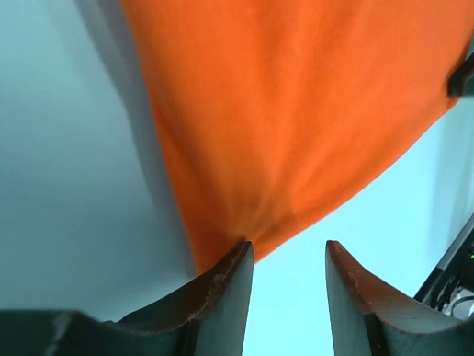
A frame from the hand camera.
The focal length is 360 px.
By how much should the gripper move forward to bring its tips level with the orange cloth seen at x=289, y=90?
1.5 in
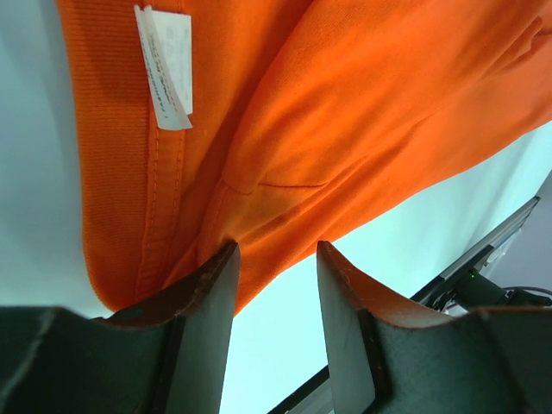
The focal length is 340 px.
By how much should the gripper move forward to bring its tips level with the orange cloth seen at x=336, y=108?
1.5 in
